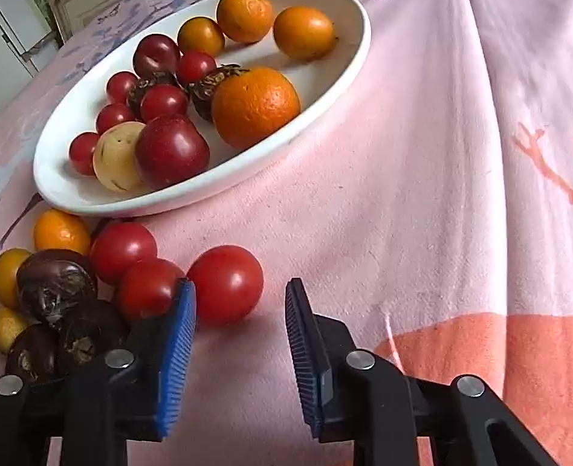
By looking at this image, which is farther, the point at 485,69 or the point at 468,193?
the point at 485,69

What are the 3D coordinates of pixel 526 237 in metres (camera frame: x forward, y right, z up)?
(0.125, 0.095, -0.004)

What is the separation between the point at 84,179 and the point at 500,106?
0.848 feet

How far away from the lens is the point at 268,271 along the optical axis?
6.16 inches

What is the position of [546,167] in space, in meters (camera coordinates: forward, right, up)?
(0.137, 0.119, 0.025)

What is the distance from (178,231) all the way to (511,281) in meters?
0.155

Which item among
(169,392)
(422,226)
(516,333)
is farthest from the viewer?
(422,226)

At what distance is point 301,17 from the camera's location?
0.212m

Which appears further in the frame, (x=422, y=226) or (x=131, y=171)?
(x=131, y=171)

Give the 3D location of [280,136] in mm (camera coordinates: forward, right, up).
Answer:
(153, -2, 40)

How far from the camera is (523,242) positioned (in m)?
0.124

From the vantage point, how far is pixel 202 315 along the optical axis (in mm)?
134

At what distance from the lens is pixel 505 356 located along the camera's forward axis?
0.104m

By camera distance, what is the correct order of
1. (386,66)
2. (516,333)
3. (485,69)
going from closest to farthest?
(516,333)
(485,69)
(386,66)

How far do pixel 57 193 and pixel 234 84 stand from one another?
0.406 ft

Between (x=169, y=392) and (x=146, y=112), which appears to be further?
(x=146, y=112)

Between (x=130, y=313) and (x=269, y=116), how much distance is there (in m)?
0.106

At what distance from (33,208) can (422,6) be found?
1.174 ft

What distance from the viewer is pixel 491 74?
179mm

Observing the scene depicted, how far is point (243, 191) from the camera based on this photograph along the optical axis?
190 mm

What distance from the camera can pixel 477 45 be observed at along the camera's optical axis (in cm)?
19.9

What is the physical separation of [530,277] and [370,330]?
0.209 ft

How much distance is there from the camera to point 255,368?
13.0 centimetres
